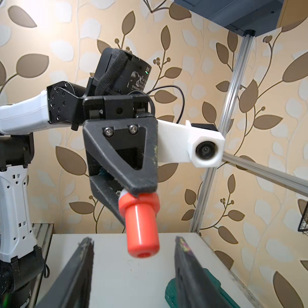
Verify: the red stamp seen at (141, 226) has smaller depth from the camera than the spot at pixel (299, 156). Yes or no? Yes.
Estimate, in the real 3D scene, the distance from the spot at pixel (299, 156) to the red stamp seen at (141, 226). Approximately 27.9 inches.
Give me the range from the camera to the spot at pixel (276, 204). Approximately 26.1 inches.
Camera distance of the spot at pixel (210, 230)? Approximately 35.8 inches.
